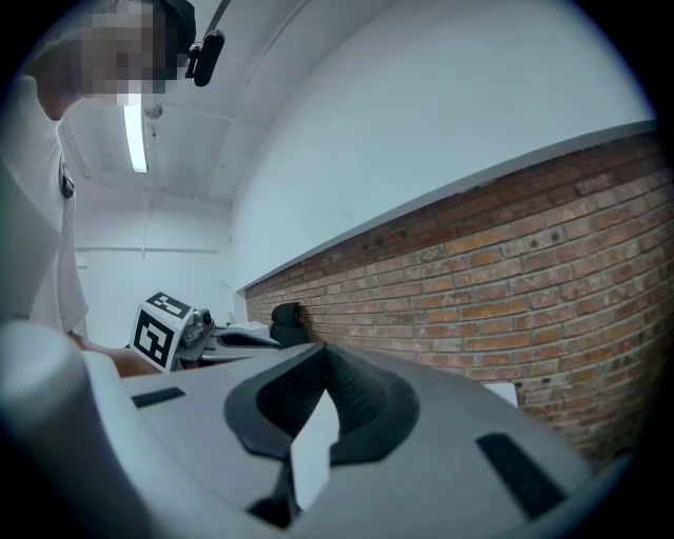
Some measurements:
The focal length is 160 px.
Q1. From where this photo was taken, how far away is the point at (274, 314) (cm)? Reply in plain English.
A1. The point at (274, 314) sits 114.5 cm from the camera.

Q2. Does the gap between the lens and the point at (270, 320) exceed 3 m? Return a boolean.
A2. false

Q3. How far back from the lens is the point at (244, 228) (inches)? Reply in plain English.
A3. The depth of the point at (244, 228) is 67.6 in.

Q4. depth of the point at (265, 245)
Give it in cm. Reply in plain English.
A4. The point at (265, 245) has a depth from the camera of 123.5 cm.

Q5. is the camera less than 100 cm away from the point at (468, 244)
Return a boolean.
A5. true

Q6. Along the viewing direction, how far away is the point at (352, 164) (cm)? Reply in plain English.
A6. The z-distance from the camera to the point at (352, 164) is 60.6 cm.

